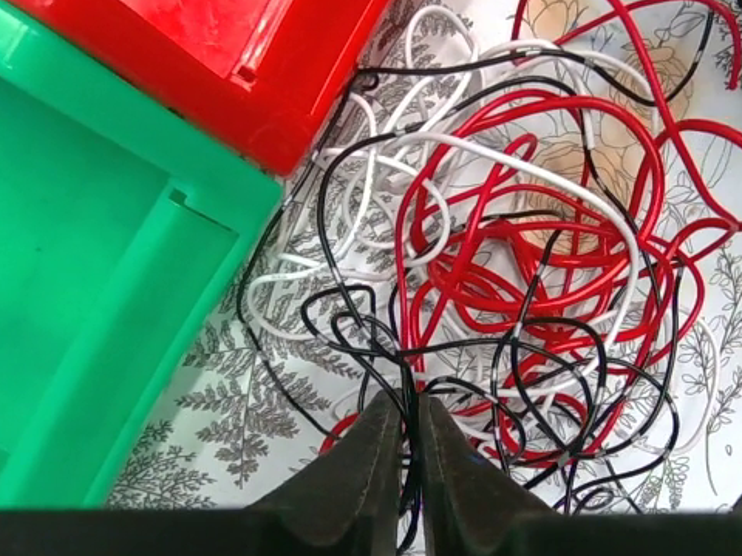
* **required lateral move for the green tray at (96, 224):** Left
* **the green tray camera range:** 17.0 cm
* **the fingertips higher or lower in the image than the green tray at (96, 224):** Lower
